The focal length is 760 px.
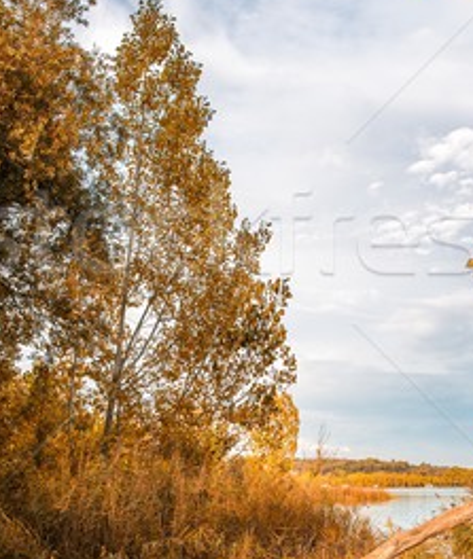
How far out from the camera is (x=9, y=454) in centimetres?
980

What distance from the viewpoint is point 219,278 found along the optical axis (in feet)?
42.1

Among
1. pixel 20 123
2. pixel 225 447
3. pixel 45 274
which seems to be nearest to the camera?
pixel 20 123

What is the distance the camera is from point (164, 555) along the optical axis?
9.31 metres

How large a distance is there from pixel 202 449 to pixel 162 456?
2.15 feet

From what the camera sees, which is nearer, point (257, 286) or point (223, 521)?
point (223, 521)

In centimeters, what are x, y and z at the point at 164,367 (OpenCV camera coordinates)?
(-119, 144, 1288)

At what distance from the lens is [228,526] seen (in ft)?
34.7

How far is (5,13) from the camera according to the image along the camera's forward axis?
8.76 meters

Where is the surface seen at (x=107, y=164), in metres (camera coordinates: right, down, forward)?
(-2.18, -1.97, 12.89)

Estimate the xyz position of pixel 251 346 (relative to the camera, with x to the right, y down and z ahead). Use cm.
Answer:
(25, 110, 1292)

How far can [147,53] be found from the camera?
13754 mm

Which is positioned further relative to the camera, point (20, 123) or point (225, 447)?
point (225, 447)

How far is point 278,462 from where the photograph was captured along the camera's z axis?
12.7m

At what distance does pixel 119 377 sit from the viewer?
12846 millimetres

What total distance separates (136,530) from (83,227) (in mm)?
4714

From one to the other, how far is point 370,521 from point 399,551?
3515 millimetres

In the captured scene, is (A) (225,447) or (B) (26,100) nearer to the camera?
(B) (26,100)

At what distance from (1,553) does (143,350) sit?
502 cm

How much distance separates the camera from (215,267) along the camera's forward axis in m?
12.9

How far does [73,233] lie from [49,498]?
3954 millimetres

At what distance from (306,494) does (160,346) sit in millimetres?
3368

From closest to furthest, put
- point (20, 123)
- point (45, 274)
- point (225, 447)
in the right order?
point (20, 123), point (45, 274), point (225, 447)
